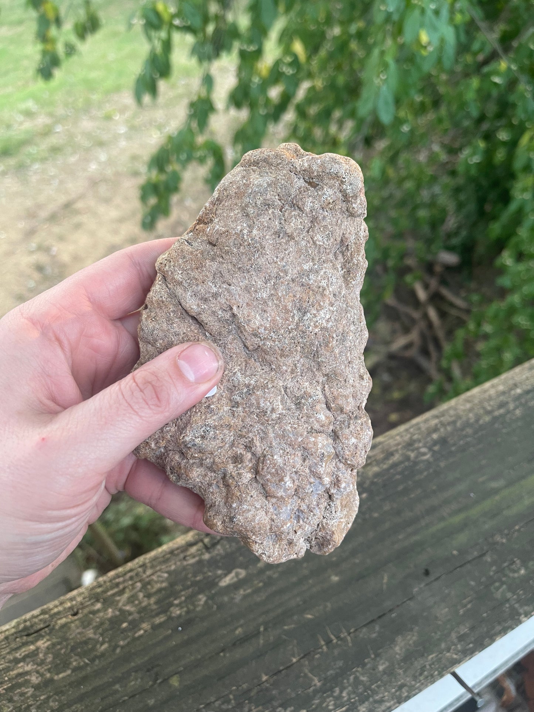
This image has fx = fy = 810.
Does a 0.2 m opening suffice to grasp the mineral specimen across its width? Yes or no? yes
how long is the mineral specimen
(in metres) Looks like 0.160 m.
